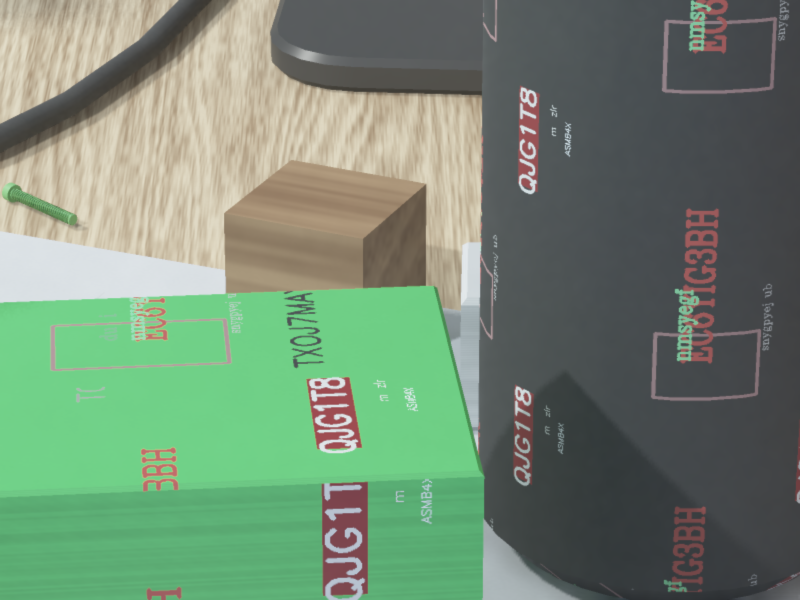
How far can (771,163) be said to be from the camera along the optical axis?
24.46 inches

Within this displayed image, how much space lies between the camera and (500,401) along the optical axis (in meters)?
0.664

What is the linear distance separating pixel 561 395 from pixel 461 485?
10.4 centimetres

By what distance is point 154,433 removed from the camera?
55.9 centimetres

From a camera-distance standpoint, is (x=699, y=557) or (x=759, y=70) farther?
(x=699, y=557)

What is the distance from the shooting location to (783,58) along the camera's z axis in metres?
0.613

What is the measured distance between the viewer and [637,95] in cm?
61.5

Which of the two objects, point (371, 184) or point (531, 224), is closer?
point (531, 224)

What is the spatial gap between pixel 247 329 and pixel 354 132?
30.1 cm

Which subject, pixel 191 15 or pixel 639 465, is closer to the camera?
pixel 639 465

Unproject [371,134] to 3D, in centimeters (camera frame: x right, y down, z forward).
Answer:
(-0.8, -4.4, 89.1)

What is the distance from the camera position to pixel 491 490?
0.677 m

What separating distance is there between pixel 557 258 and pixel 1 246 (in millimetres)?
224

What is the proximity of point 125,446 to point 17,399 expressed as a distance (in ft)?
0.086

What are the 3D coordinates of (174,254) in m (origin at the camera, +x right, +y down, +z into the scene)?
(-0.055, -0.011, 0.820)

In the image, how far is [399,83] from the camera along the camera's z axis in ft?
3.000

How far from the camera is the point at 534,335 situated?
64.8cm
